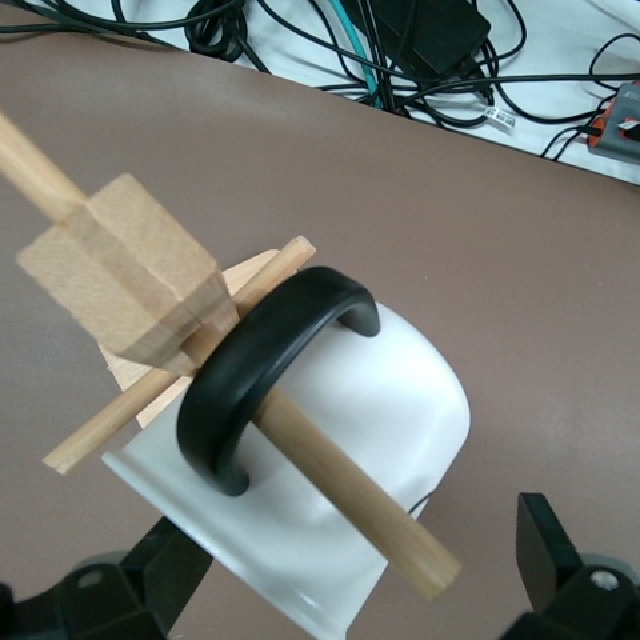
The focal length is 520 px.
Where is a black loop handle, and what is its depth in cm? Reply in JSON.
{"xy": [243, 367], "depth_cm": 10.8}
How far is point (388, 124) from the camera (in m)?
0.485
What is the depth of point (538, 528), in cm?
12.8
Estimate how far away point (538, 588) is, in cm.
12.6
